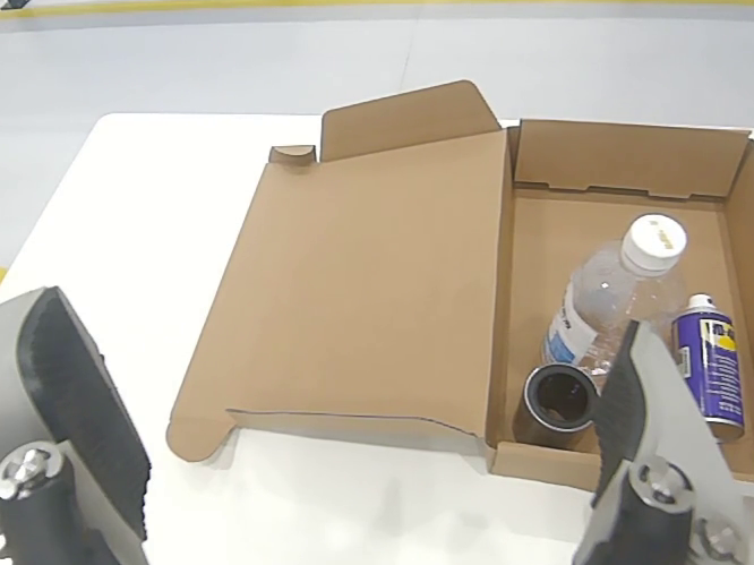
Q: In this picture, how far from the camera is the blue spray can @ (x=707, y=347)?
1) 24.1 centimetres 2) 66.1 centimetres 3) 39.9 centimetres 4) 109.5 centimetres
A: 3)
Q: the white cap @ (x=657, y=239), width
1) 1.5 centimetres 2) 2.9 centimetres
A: 2)
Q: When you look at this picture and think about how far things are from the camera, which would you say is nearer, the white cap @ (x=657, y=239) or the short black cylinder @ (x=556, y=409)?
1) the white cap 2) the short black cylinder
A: 1)
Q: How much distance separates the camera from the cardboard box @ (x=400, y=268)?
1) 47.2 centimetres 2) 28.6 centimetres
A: 1)
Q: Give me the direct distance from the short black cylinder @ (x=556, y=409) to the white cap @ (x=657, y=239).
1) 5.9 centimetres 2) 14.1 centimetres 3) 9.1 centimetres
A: 2)
